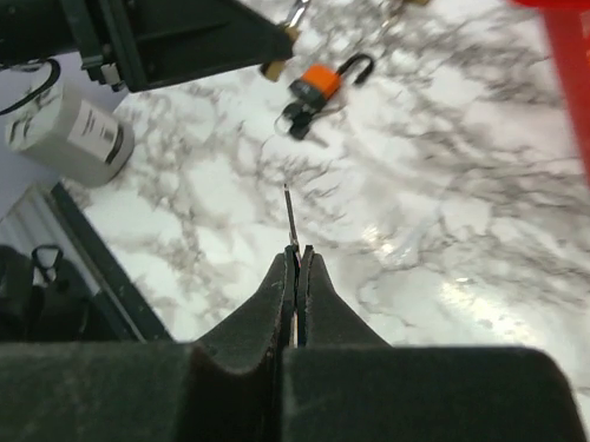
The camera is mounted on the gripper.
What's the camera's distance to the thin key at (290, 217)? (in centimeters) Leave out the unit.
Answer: 44.5
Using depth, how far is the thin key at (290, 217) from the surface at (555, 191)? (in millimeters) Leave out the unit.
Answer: 229
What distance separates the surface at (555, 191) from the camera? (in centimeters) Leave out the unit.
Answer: 34.5
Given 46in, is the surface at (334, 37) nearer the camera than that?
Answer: yes
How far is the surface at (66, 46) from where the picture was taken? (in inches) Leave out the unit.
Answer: 9.2
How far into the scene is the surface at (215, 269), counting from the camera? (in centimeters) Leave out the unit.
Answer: 48.1
